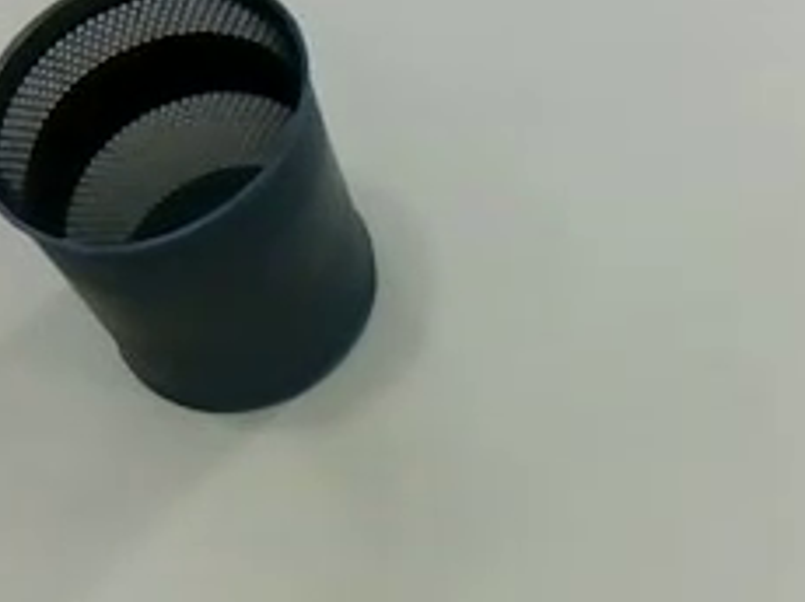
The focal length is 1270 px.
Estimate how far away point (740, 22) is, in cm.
38.2
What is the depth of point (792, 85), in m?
0.369
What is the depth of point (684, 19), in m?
0.387
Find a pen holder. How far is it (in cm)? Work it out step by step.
Location: (148, 131)
Endpoints: (57, 7), (345, 355)
Size in the image = √((345 - 57)² + (355 - 7)²) = 452 px
Actual size ≈ 12.3 cm
Distance from the camera = focal length · actual size / size in the image = 1270 · 12.3 / 452 = 34.6 cm
